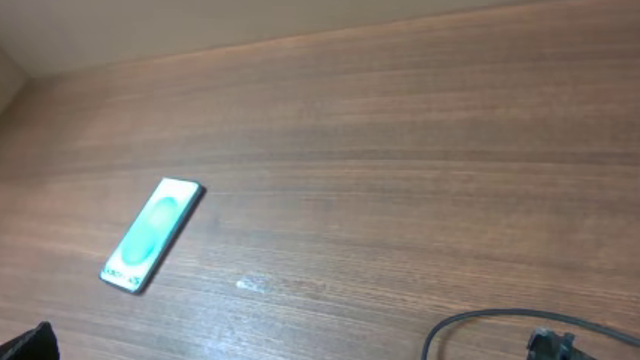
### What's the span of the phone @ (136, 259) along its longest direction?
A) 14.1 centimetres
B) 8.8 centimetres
A) 14.1 centimetres

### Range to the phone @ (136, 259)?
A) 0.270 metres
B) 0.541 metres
B) 0.541 metres

